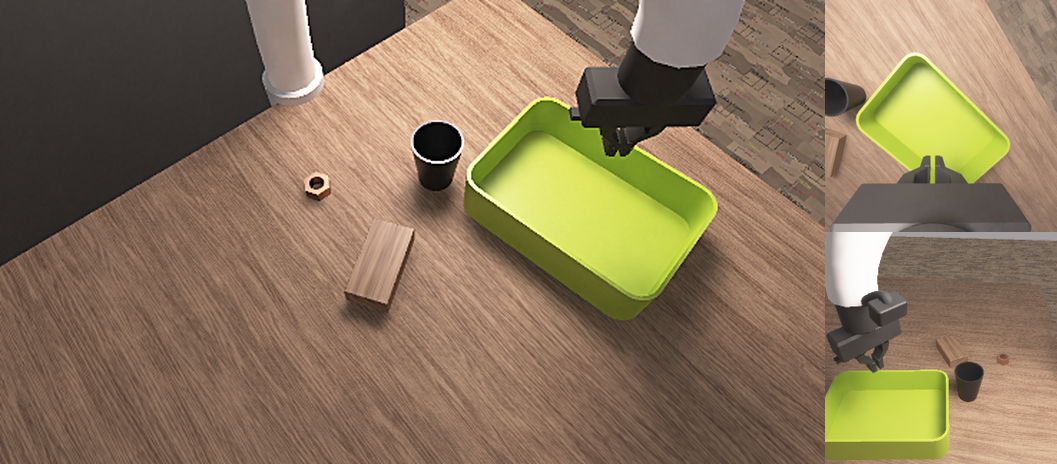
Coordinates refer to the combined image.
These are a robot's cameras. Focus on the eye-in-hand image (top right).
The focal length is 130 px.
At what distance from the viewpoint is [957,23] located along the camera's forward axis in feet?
0.919

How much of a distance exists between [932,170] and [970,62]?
0.268 meters

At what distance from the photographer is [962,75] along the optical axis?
0.302 meters

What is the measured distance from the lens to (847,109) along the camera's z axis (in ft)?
0.773

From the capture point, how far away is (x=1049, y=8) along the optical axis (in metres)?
1.080

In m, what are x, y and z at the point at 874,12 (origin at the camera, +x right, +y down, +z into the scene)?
(-0.135, -0.210, 0.270)

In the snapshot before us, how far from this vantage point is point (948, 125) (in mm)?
321

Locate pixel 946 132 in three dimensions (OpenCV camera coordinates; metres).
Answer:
(0.012, 0.039, 0.324)

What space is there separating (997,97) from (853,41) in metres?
0.338

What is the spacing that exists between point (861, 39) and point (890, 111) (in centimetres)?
16.1

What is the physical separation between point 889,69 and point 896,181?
0.281 m

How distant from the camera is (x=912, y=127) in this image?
1.048 feet

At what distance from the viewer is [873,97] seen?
0.784ft

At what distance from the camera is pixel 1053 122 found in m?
0.331

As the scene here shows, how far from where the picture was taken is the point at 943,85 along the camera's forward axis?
302mm

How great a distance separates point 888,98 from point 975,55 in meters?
0.214

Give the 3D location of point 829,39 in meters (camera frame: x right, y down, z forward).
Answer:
(-0.235, -0.161, 0.277)
